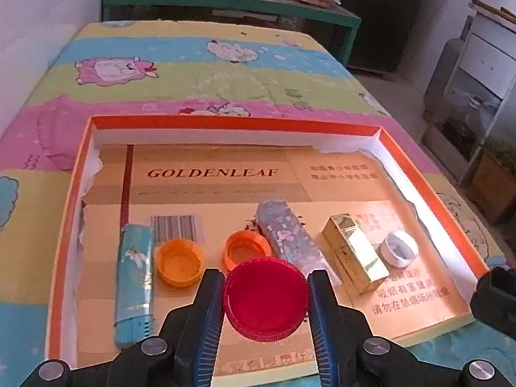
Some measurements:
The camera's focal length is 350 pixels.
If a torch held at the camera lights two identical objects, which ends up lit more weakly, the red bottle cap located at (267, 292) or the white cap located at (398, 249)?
The white cap.

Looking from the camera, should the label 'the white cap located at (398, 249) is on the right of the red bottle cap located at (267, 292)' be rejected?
No.

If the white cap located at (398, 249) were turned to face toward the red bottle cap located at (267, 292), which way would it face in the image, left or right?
Left.

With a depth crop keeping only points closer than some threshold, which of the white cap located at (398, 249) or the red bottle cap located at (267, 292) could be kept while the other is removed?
The red bottle cap.

